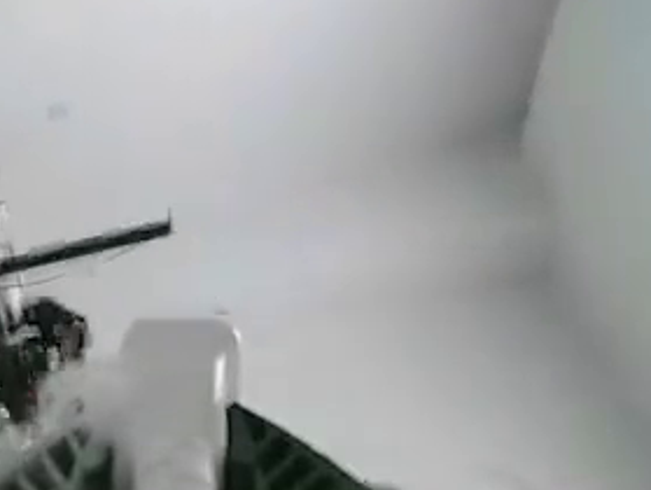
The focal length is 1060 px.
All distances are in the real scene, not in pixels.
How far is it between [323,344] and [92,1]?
1.311 metres

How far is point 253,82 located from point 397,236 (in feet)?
2.557

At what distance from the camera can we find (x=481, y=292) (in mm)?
3325

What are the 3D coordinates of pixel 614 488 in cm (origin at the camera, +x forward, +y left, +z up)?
(304.9, -77.8, -66.2)

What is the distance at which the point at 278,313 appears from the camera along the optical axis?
3.280 metres

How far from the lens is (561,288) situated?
3343 millimetres

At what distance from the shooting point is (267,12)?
2688 mm

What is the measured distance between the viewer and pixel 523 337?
3.261m

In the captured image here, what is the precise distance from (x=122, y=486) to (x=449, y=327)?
3.185 metres

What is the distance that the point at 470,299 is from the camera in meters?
3.309

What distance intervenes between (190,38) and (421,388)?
124.2cm

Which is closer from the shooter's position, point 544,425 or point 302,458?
point 302,458

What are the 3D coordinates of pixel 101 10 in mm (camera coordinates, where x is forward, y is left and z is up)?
(2458, 529, 558)

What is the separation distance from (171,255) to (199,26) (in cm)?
89.6

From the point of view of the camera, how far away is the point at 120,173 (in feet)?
9.579

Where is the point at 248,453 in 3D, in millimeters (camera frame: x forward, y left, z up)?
(116, 8, -23)

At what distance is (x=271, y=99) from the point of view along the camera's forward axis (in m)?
2.947

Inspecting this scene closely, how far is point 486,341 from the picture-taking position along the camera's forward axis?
10.656ft

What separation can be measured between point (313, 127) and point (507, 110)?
65.5 centimetres
